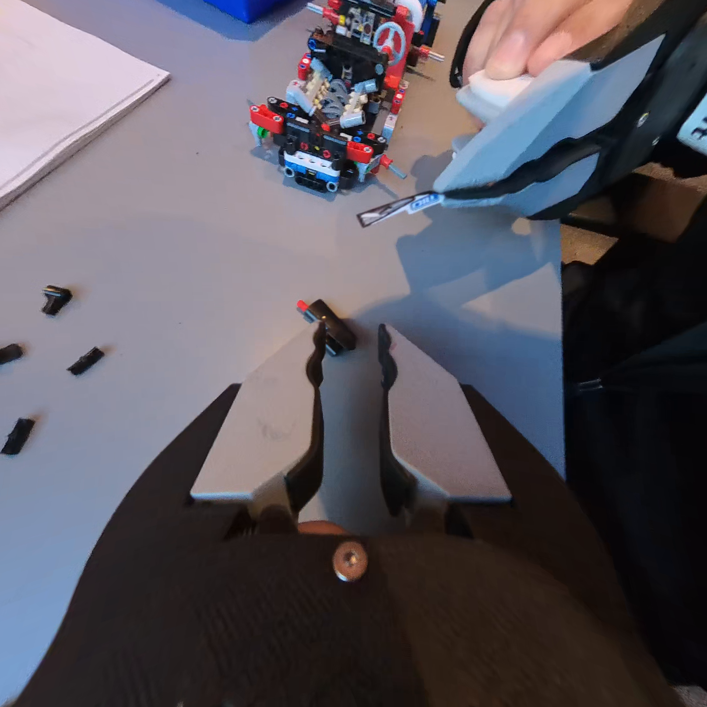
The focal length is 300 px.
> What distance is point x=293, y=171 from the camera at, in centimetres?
Point x=293, y=171 sits about 21.2 cm away.
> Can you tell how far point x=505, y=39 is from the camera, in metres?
Somewhere near 0.128 m.
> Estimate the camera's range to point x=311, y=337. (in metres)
0.118 m from the camera.
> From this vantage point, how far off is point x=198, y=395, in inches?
Close to 6.2 in.
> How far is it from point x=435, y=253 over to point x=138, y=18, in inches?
roughly 12.7 in
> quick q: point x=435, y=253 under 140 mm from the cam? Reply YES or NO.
NO
